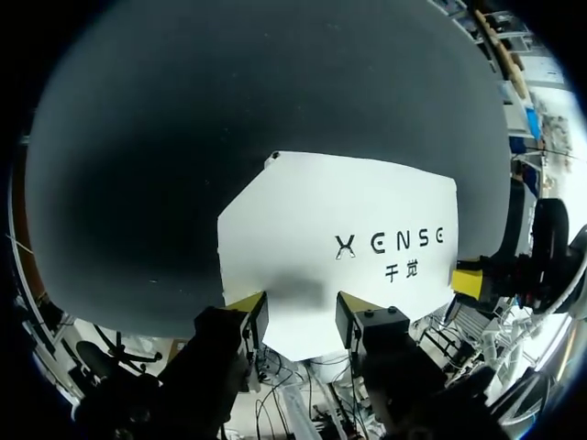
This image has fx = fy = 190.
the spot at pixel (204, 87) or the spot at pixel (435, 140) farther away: the spot at pixel (435, 140)
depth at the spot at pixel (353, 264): 14.2 centimeters
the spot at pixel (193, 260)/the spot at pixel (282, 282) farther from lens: the spot at pixel (193, 260)
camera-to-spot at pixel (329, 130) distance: 15.9 centimeters
